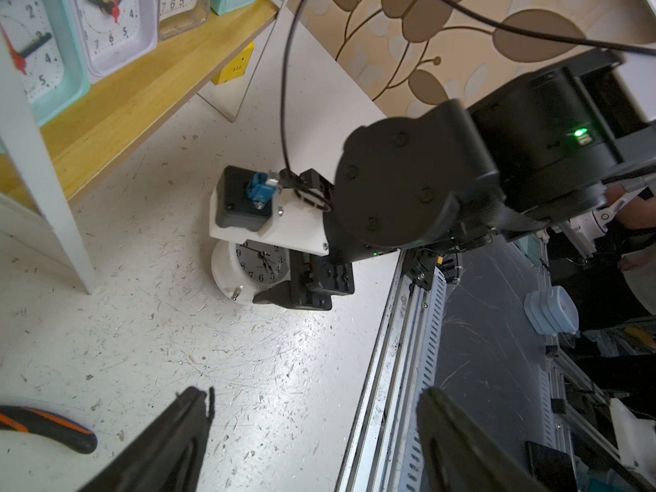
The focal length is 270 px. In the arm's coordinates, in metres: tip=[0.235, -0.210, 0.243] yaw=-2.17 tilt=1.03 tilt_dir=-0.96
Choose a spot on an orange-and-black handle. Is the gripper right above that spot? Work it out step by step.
Orange-and-black handle: pixel (7, 419)
Spot straight below the gripper: (197, 394)
Error right in the image ~ -0.132 m
Error up in the image ~ -0.014 m
Image right, in the arm's axes = (cos(yaw), sin(yaw)) = (cos(-2.17), sin(-2.17)) = (-0.564, -0.826)
Image up, in the arm's axes = (-sin(yaw), cos(yaw)) = (0.826, -0.564)
Move = error right * image right + error up * image up = -0.132 * (-0.564, -0.826) + (-0.014) * (0.826, -0.564) = (0.063, 0.117) m
Target = tip + move = (0.235, -0.210) + (0.063, 0.117) = (0.298, -0.093) m
Distance to move = sqrt(0.063**2 + 0.117**2) = 0.133 m
Lined up (within 0.02 m)? 0.133 >= 0.02, so no
